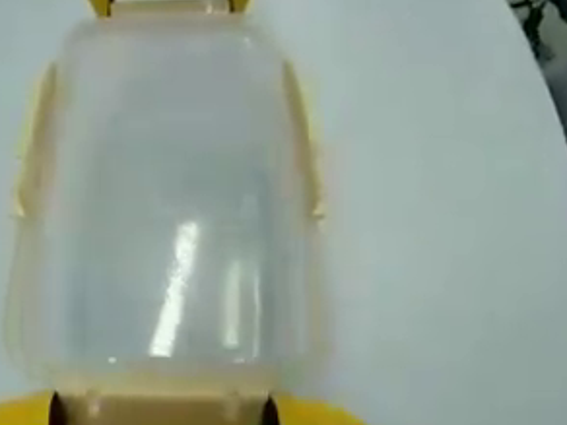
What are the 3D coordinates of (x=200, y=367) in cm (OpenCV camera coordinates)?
(-3.7, 7.5, 18.7)

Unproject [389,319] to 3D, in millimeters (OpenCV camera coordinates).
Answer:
(63, 59, 227)

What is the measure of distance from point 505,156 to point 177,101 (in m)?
0.239

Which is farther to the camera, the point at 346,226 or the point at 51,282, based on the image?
the point at 346,226

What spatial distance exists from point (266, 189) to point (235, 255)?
39 mm

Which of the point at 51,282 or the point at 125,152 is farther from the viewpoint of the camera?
the point at 125,152

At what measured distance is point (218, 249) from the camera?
0.206 meters

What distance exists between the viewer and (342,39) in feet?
0.992

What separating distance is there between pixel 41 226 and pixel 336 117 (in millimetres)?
197

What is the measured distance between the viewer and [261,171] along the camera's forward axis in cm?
22.1

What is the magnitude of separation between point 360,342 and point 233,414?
0.401ft

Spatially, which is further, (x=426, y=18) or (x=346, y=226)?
(x=426, y=18)

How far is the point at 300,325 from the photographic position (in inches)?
8.16

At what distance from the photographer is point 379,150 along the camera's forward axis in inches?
10.51

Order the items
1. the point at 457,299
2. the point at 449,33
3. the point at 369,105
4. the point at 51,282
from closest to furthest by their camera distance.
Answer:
the point at 51,282 → the point at 457,299 → the point at 369,105 → the point at 449,33

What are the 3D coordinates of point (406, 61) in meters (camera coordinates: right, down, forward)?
(0.103, -0.115, 0.301)

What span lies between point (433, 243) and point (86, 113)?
0.740 ft

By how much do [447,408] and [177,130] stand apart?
0.226m

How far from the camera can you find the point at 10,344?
185 mm

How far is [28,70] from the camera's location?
0.881ft

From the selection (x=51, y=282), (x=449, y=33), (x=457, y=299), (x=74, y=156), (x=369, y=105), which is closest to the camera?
(x=51, y=282)

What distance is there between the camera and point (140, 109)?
224mm

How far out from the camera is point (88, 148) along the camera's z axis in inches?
8.38
